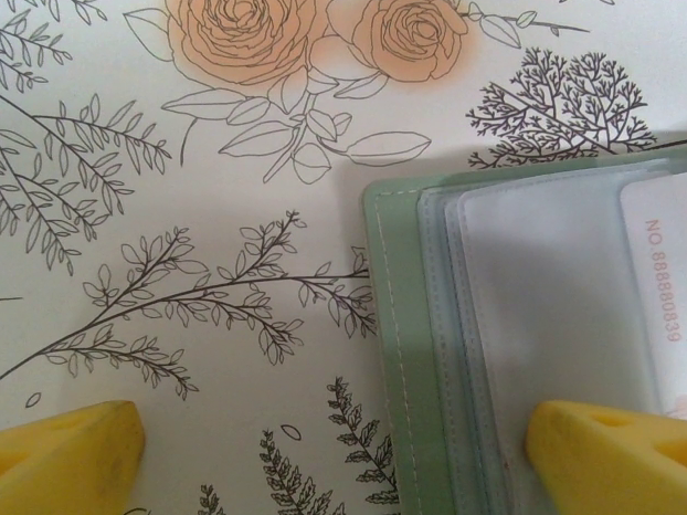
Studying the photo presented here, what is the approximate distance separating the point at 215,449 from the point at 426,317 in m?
0.06

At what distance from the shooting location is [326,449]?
9.8 centimetres

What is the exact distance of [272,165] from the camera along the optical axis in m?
0.10

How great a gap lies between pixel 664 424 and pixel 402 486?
5.3 centimetres

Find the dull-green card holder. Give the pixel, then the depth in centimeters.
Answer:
(393,360), 9.6 centimeters

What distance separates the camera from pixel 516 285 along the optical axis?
0.297ft

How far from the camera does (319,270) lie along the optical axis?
10.1 centimetres

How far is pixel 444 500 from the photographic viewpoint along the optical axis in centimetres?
9.5

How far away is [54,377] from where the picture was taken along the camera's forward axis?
0.317 feet

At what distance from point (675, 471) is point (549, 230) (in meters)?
0.05

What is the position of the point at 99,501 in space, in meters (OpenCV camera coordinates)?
(-0.044, 0.044, 0.077)

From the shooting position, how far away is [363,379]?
0.10 metres

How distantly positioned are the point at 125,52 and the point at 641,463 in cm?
13.3

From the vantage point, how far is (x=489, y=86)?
10.7 cm

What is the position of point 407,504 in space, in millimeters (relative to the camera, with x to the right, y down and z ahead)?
(14, 56, 96)
